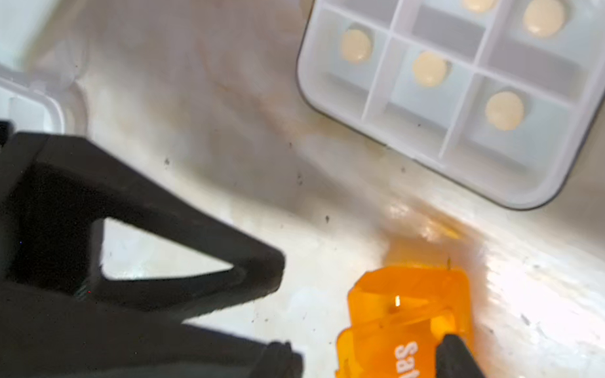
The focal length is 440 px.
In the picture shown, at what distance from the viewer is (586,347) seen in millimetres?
140

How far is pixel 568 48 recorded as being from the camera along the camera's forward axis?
0.117 meters

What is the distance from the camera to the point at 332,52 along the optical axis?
0.160m

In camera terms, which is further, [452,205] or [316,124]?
[316,124]

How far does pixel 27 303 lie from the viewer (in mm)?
105

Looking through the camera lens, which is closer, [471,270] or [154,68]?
[471,270]

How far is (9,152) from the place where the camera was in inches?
5.54

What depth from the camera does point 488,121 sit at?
136mm

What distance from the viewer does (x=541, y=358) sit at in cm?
14.9

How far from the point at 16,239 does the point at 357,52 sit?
0.114 metres

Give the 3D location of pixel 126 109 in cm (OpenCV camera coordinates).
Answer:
(-8.7, -4.0, 23.7)

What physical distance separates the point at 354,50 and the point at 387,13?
1.7 centimetres

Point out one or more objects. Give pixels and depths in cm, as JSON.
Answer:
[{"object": "white six-compartment pillbox", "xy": [465, 56], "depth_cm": 13.4}]

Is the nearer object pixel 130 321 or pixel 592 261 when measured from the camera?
pixel 130 321

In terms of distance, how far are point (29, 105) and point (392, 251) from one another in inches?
8.22

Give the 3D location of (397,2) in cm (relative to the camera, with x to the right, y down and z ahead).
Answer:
(3.4, -6.2, 14.6)

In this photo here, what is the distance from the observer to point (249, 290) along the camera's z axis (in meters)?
0.165

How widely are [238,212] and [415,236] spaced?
0.084 meters
